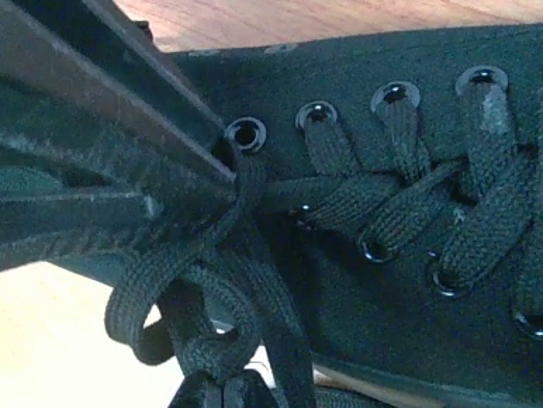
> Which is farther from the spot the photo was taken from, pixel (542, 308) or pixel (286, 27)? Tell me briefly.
Probably pixel (286, 27).
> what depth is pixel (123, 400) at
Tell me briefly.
179 mm.
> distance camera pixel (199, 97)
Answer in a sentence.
I'd say 112 mm.
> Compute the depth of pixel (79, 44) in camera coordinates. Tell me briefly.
About 93 mm.
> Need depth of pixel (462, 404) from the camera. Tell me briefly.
Maybe 113 mm.
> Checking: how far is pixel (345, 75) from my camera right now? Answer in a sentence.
It's 124 mm away.
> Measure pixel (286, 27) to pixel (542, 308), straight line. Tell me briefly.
Roughly 122 mm in a straight line.
